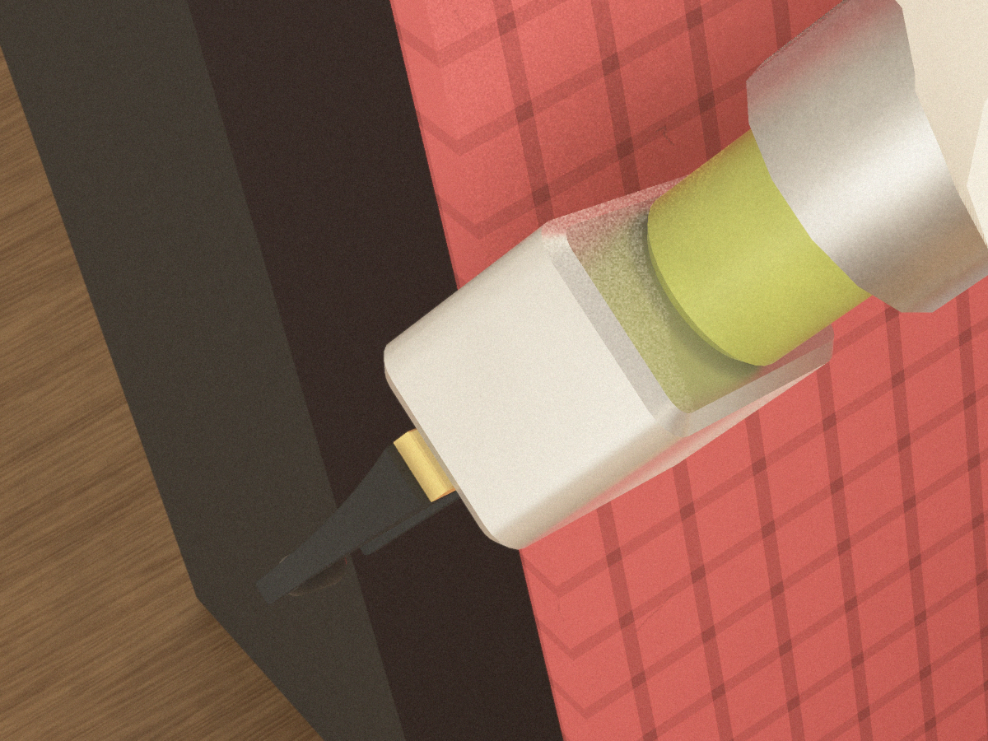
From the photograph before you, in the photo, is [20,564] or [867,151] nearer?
[867,151]

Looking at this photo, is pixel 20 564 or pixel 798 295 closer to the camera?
pixel 798 295

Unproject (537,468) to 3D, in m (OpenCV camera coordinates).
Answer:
(0.010, 0.022, 0.594)

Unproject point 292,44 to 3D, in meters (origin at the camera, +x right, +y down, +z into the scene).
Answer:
(-0.116, -0.189, 1.537)

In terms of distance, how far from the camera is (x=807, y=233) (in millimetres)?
582

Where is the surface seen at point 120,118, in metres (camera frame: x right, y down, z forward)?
(-0.241, -0.163, 1.719)

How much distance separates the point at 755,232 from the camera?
23.12 inches

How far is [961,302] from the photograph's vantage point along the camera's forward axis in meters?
0.86

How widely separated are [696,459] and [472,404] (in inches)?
9.12

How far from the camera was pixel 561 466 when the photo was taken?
0.59m

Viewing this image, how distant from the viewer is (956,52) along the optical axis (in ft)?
1.73

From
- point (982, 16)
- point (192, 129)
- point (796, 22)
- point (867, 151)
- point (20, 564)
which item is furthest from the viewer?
point (20, 564)

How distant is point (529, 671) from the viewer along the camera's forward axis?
6.373 ft

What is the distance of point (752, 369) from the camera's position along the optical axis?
2.020 feet

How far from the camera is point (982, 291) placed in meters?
0.86

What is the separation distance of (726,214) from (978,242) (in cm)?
5.7

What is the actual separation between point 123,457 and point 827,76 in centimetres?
191.1

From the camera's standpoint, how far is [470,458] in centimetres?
60.2

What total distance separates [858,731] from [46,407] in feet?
5.42

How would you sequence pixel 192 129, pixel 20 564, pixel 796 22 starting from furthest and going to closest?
pixel 20 564, pixel 192 129, pixel 796 22

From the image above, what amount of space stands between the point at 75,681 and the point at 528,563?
1.47m

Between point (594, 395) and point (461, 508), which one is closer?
point (594, 395)

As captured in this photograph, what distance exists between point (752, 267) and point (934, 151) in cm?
5.5
